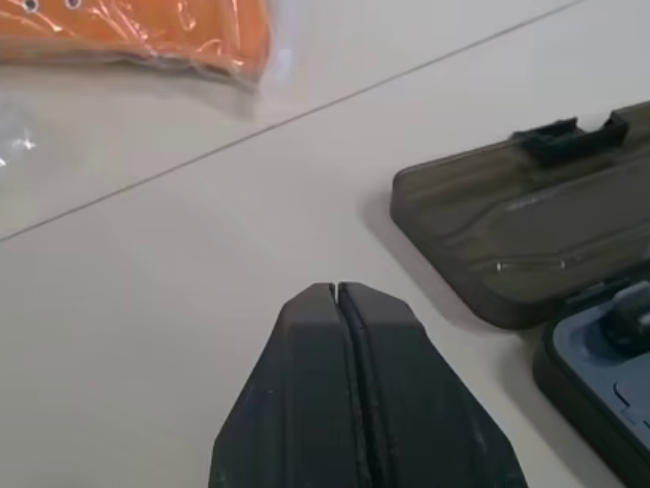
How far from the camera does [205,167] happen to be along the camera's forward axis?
10.62 inches

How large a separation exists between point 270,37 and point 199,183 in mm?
105

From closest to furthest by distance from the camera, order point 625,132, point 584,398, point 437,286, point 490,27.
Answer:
point 584,398, point 437,286, point 625,132, point 490,27

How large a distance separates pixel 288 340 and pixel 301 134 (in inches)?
8.86

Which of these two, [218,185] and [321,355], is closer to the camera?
[321,355]

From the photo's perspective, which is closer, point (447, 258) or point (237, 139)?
point (447, 258)

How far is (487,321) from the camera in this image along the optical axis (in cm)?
21.4

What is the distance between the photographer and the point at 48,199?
0.818ft

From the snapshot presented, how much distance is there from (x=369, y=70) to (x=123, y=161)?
14.1 centimetres

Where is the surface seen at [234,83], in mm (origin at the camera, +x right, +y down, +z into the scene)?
(-47, -83, 321)

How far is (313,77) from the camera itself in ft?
1.082

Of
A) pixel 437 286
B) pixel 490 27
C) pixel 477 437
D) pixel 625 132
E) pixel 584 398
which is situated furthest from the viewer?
pixel 490 27

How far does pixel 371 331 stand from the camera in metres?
0.076

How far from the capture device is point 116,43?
0.949ft

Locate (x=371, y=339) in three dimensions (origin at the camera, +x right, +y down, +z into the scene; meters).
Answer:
(0.005, 0.011, 0.075)

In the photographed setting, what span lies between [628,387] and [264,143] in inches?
6.92

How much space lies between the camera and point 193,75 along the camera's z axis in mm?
324

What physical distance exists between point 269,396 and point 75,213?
20.0 cm

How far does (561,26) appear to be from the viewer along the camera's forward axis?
0.385 metres

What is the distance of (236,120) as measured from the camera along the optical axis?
0.978ft

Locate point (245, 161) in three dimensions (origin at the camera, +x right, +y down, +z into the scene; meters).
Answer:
(-0.035, -0.036, 0.275)

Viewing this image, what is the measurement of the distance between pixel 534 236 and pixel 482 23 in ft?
0.647
